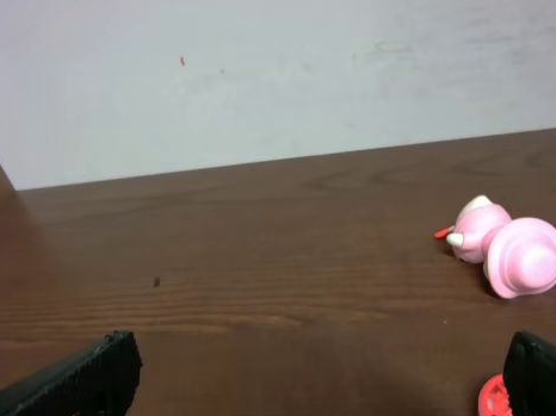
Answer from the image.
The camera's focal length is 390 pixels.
Prompt: Is the pink toy at 520,249 right of the gripper or left of it?
Response: right

Prompt: what depth is the pink toy at 520,249 at
Answer in m.
Response: 0.293

